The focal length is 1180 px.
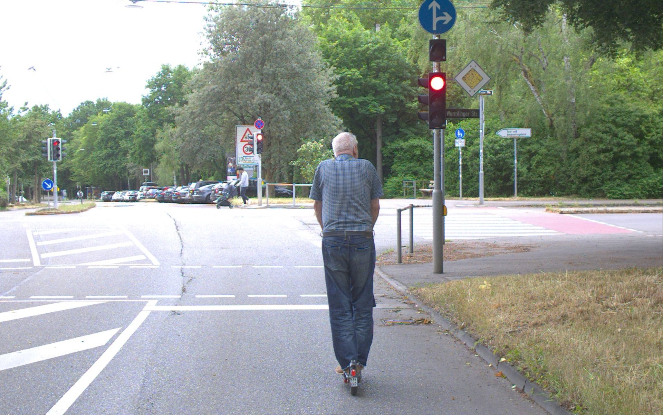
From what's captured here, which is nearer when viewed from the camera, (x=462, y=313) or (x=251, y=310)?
(x=462, y=313)

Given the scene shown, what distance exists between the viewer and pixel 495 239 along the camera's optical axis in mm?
27878

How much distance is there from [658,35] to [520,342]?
600 inches

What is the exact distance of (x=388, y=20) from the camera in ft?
254

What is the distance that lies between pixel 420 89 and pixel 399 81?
9.93 feet

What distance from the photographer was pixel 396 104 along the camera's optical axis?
66949 millimetres

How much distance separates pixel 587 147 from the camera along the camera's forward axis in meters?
49.7

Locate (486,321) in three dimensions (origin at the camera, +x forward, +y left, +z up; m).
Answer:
(11.45, -1.52, -1.14)

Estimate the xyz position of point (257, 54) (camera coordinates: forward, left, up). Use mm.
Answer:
(57898, 3524, 7238)

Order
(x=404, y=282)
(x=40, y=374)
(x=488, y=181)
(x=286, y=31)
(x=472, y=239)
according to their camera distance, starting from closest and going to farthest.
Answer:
1. (x=40, y=374)
2. (x=404, y=282)
3. (x=472, y=239)
4. (x=488, y=181)
5. (x=286, y=31)

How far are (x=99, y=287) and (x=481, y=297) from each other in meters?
6.23

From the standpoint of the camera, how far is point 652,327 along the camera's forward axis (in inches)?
375

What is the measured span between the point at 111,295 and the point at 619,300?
7.07 metres

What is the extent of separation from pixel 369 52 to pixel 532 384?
59.4 metres

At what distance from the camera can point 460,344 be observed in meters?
11.4

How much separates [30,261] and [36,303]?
6888 mm

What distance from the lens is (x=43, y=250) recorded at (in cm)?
2400

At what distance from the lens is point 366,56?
67.2m

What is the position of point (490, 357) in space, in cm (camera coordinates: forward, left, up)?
(1032, -141, -133)

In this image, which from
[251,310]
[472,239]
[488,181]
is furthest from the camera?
[488,181]

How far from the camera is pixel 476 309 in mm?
12185

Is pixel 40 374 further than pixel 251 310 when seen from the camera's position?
No
